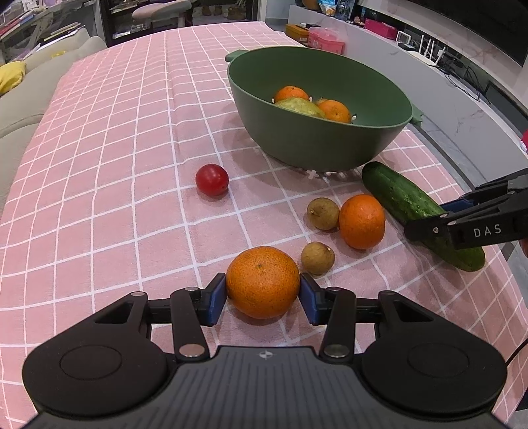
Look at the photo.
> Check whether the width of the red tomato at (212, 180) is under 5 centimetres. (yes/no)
yes
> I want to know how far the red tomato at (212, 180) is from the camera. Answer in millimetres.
204
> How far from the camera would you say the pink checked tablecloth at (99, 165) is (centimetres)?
23.3
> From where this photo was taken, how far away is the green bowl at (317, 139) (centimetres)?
18.3
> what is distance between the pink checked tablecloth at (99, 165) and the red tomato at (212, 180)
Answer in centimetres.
15.3
